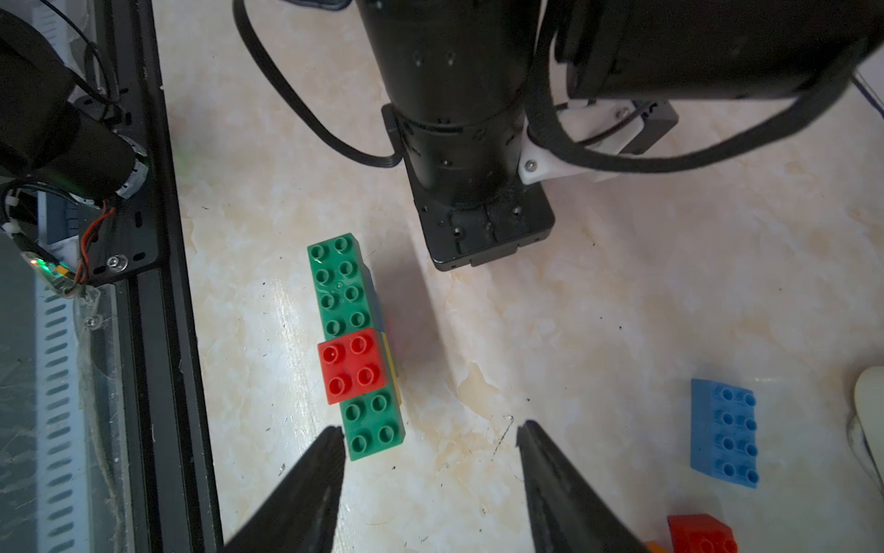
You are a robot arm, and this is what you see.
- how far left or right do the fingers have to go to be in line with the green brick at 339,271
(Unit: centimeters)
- Left by 6.2 centimeters
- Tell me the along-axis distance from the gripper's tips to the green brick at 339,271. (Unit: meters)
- Roughly 0.115 meters
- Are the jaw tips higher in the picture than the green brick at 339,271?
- No
